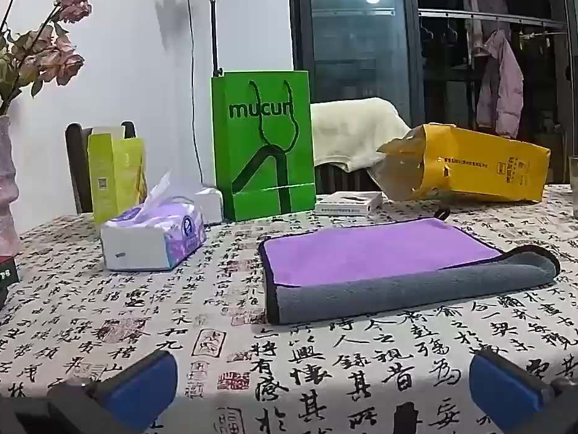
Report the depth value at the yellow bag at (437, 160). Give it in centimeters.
73.3 cm
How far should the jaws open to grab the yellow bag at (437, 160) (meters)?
0.115 m
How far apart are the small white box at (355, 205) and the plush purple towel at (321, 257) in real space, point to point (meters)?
0.277 m
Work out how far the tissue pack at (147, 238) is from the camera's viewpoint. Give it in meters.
0.531 m
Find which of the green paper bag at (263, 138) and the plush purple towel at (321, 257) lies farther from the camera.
The green paper bag
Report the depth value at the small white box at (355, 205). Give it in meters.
0.812 m
